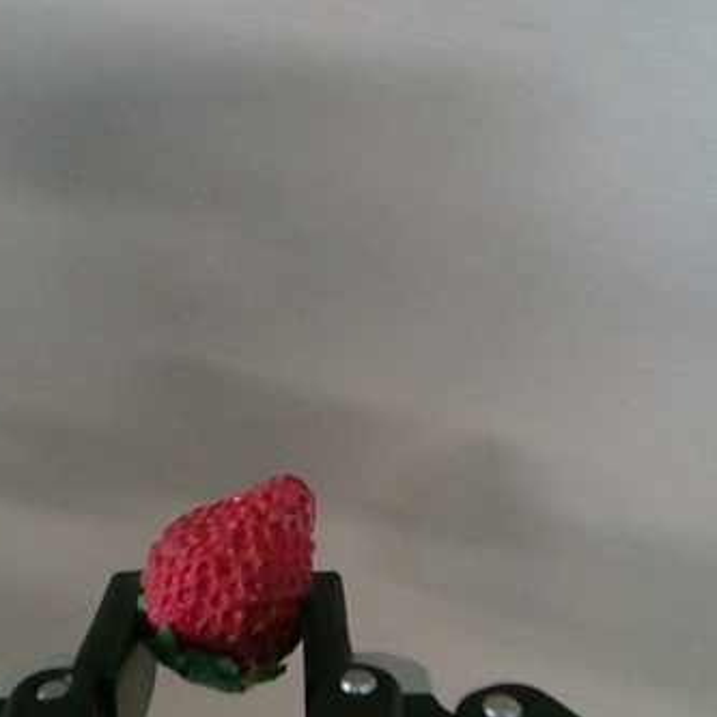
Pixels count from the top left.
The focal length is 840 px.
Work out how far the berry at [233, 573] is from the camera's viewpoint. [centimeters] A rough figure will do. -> 13
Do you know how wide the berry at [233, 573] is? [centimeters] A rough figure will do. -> 3
